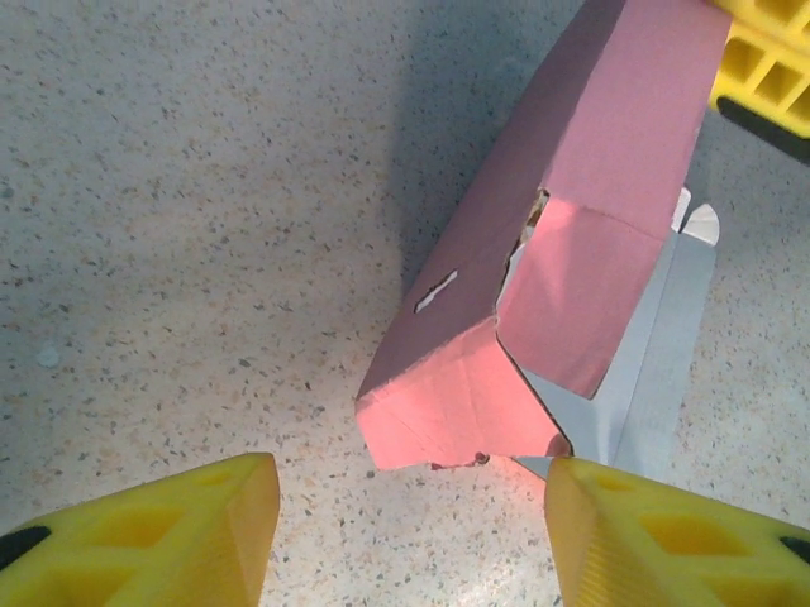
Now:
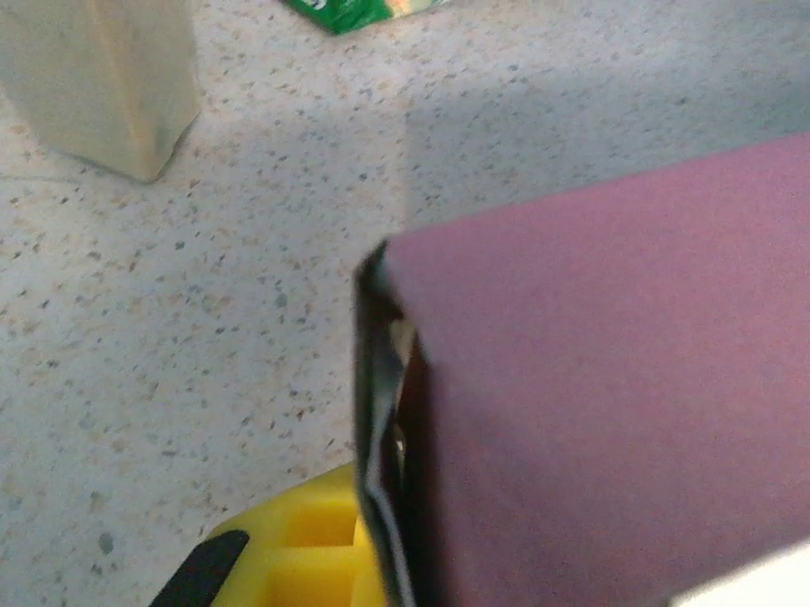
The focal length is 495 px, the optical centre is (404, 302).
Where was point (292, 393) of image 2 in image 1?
[12, 267]
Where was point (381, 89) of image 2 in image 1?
[127, 14]
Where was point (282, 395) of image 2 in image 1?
[2, 267]
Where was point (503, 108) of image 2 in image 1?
[253, 35]
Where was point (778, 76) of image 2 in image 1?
[547, 16]
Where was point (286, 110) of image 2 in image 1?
[23, 29]
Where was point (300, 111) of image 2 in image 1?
[38, 31]
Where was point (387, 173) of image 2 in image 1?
[126, 90]
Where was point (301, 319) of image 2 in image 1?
[26, 208]
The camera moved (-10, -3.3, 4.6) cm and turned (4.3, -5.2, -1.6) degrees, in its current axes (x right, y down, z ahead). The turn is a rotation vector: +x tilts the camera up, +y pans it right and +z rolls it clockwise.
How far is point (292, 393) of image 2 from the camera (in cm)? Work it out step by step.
Same point in image 1: (12, 267)
Lens distortion: small
With the camera's turn undone = (12, 267) rotated by (-4.3, 5.2, 1.6) degrees = (82, 296)
Parallax in x = 82 − 292 = -210 px
Pixels from centre = 82 − 404 = -322 px
Depth = (focal length × move right − pixels from centre × move ahead) ÷ parallax = (495 × (-10) − (-322) × 4.6) ÷ (-210) = (-4950 − (-1481.2)) ÷ (-210) = -3468.8 ÷ (-210) = 16.5 cm
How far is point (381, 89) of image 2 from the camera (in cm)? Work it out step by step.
Same point in image 1: (127, 14)
Lens distortion: small
With the camera's turn undone = (127, 14) rotated by (-4.3, 5.2, 1.6) degrees = (199, 66)
Parallax in x = 199 − 381 = -182 px
Pixels from centre = 199 − 404 = -205 px
Depth = (focal length × move right − pixels from centre × move ahead) ÷ parallax = (495 × (-10) − (-205) × 4.6) ÷ (-182) = (-4950 − (-943)) ÷ (-182) = -4007 ÷ (-182) = 22.0 cm
